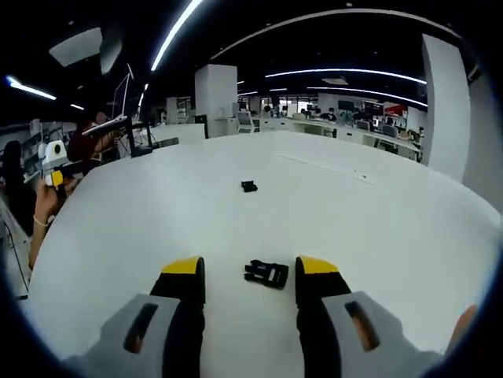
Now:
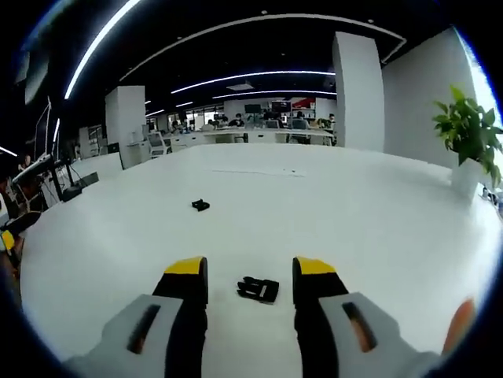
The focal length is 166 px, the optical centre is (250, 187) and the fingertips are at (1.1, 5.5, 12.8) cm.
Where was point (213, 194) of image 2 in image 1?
[269, 178]
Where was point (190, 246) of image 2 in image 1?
[224, 224]
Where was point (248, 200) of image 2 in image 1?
[301, 193]
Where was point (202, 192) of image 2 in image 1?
[258, 174]
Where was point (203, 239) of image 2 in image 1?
[238, 219]
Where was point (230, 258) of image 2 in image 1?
[256, 243]
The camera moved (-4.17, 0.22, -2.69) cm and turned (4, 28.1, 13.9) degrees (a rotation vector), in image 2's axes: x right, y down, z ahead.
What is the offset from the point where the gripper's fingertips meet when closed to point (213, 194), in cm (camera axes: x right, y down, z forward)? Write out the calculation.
Same point in image 1: (269, 178)
Lens distortion: small
Without the rotation = (269, 178) rotated by (-4, -28.1, -13.9) degrees = (184, 195)
Disparity in x = 184 - 213 = -29 px
Pixels from centre = 184 - 250 = -66 px
Depth = (focal length * move right - pixels from centre * move ahead) / disparity = (166 * (-4.17) - (-66) * (-2.69)) / (-29) = (-692.22 - 177.54) / (-29) = -869.76 / (-29) = 30.0 cm
Right of the camera ≈ -6.9 cm
Down from the camera ≈ 1.2 cm
Offset = (right, down, depth) - fingertips = (-6.9, 1.2, 30.0) - (1.1, 5.5, 12.8) = (-8.0, -4.3, 17.2) cm
Between the fingers? no
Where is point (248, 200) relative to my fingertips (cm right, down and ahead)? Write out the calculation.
Same point in image 1: (301, 193)
Lens distortion: small
Without the rotation = (301, 193) rotated by (-4, -28.1, -13.9) degrees = (220, 202)
Disparity in x = 220 - 248 = -28 px
Pixels from centre = 220 - 250 = -30 px
Depth = (focal length * move right - pixels from centre * move ahead) / disparity = (166 * (-4.17) - (-30) * (-2.69)) / (-28) = (-692.22 - 80.7) / (-28) = -772.92 / (-28) = 27.6 cm
Right of the camera = (x - centre x) * depth / focal length = (248 - 250) * 27.6 / 166 = -0.3 cm
Down from the camera = (y - centre y) * depth / focal length = (200 - 187) * 27.6 / 166 = 2.2 cm
Offset = (right, down, depth) - fingertips = (-0.3, 2.2, 27.6) - (1.1, 5.5, 12.8) = (-1.4, -3.3, 14.8) cm
Between the fingers? no
